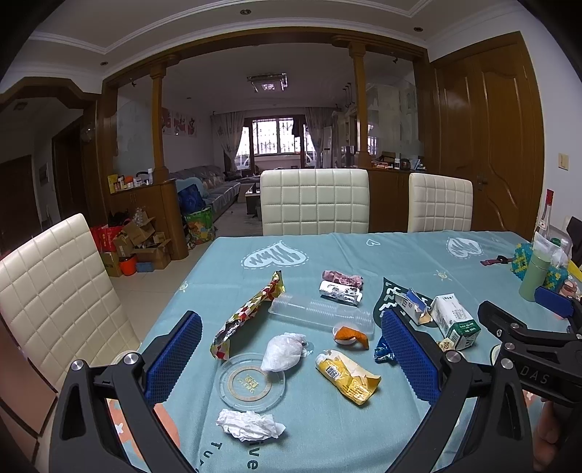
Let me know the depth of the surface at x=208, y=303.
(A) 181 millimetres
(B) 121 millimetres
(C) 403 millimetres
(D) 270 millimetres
(C)
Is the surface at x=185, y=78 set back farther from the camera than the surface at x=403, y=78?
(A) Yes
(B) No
(A)
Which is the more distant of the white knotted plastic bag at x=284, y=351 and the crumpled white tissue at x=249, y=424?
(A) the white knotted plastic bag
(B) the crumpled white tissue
(A)
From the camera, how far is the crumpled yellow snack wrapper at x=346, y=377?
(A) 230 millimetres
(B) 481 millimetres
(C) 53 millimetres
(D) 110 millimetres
(A)
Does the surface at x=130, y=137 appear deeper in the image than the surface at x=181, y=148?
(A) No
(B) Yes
(A)
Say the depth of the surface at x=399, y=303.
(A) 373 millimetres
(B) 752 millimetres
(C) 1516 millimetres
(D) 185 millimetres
(A)
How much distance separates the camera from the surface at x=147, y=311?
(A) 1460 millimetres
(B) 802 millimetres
(A)
